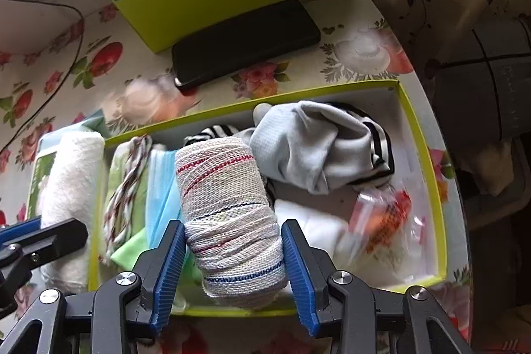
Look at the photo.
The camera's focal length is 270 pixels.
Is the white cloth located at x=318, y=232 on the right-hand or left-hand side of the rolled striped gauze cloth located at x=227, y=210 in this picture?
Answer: right
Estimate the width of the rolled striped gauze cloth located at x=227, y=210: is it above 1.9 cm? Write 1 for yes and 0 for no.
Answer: 1
